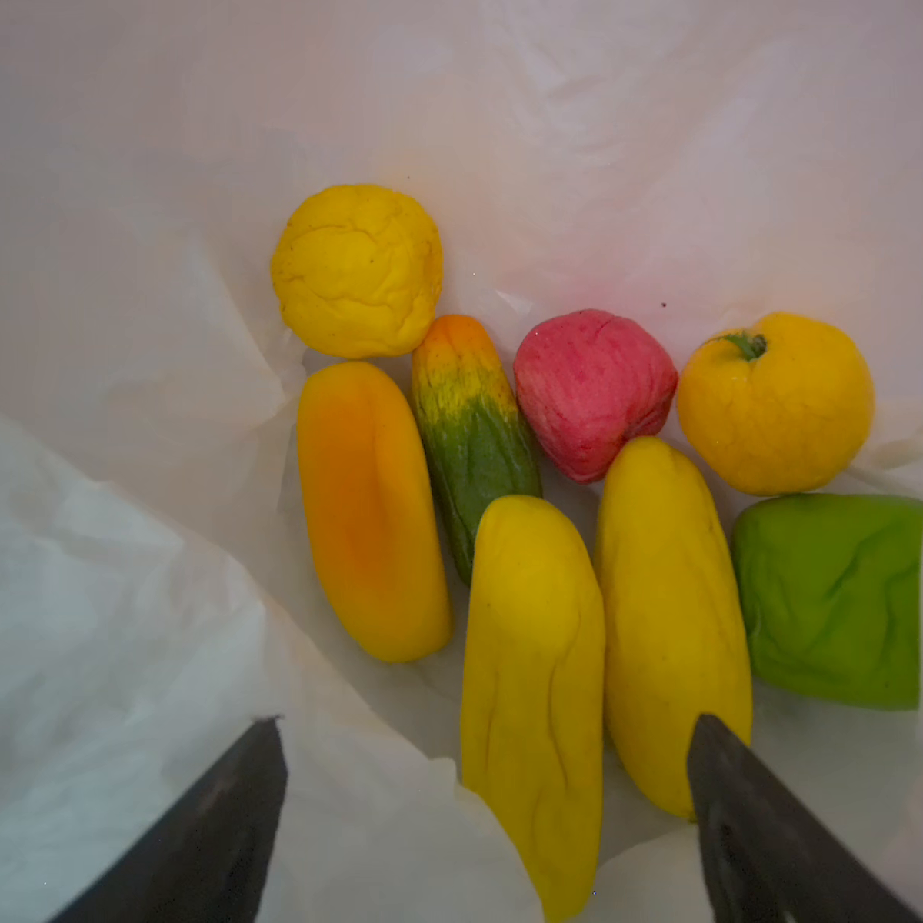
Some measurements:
> which direction should the robot hand go, and how much, to face the fruit at pixel (589, 391) straight on
Tell me briefly.
4.5 cm to the right and 1.5 cm up.
